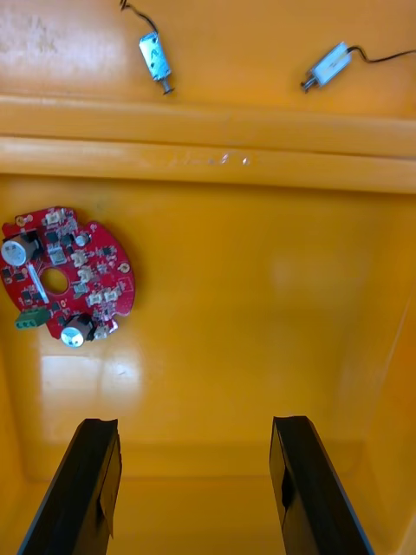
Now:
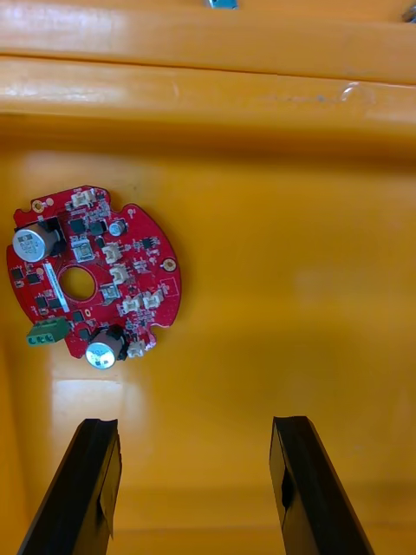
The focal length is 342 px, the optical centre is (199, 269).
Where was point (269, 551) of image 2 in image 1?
[218, 493]
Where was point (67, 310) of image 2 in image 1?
[47, 302]
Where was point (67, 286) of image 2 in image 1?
[46, 282]
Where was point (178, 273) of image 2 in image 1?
[131, 274]
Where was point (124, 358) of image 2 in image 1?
[91, 339]
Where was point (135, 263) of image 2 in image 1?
[98, 266]
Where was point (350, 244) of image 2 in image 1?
[273, 250]
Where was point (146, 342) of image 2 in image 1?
[109, 326]
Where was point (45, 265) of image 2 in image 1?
[28, 266]
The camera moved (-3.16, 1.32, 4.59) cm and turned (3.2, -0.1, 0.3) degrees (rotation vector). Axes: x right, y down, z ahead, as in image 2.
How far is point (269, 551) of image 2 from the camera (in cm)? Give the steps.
Same point in image 1: (218, 493)
Lens distortion: too large to triangulate
Estimated depth ≈ 24.2 cm
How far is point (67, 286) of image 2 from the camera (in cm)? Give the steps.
Same point in image 1: (46, 282)
Lens distortion: small
Corrected for the turn = (46, 282) rotated by (-3.2, 0.1, -0.3) degrees = (46, 302)
Shift in x = 46 - 67 = -21 px
Pixels from centre = 46 - 199 = -153 px
Depth = (focal length · move right - pixels from centre · move ahead) / shift = (342 · (-3.16) - (-153) · 4.59) / (-21) = (-1080.72 - (-702.27)) / (-21) = -378.45 / (-21) = 18.0 cm
